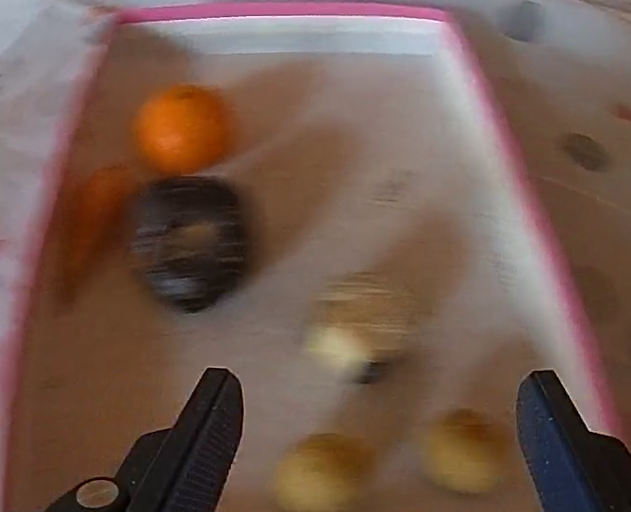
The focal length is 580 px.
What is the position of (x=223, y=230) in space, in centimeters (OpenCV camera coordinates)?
(-3.2, -0.9, 20.2)

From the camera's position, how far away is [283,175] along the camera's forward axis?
25.6 centimetres

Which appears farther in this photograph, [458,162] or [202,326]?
[458,162]

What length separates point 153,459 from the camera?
0.086m

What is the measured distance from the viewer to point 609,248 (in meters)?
0.247

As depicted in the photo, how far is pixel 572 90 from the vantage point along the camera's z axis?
1.044 ft

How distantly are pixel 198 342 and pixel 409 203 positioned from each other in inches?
4.31

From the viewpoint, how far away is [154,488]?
3.10 inches

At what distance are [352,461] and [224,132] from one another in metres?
0.145

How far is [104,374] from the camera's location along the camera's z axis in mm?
196

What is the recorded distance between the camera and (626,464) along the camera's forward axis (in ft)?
0.256

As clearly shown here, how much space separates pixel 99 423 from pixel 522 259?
0.171 m

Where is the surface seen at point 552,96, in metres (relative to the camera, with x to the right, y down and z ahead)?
(0.138, -0.094, 0.312)

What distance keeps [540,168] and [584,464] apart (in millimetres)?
220

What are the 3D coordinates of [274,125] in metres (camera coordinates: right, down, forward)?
(-0.020, -0.062, 0.275)

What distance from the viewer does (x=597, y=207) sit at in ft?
0.858

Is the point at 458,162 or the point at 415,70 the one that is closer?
the point at 458,162

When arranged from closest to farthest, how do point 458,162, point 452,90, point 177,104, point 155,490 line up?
point 155,490 < point 177,104 < point 458,162 < point 452,90

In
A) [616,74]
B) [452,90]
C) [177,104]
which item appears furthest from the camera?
[616,74]

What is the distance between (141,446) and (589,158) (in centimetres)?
27.3

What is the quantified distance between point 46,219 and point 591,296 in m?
0.224

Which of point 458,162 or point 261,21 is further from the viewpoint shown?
point 261,21

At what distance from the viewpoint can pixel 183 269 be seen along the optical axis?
0.658ft
